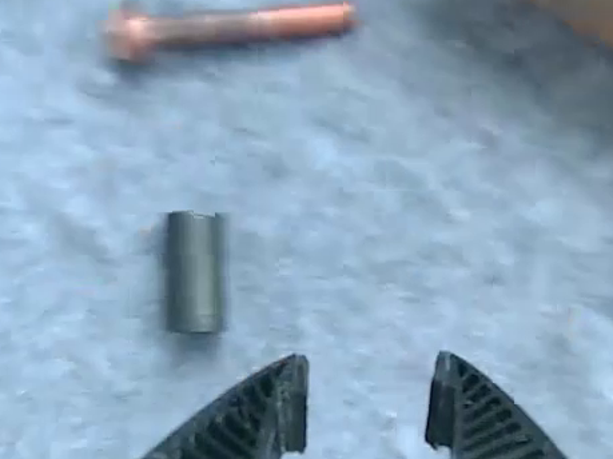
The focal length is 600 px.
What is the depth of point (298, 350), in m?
0.177
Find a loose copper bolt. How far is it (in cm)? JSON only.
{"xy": [230, 26], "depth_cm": 18.0}
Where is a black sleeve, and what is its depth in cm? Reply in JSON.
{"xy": [194, 272], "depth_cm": 16.8}
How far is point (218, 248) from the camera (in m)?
0.173
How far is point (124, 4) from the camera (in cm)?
19.1
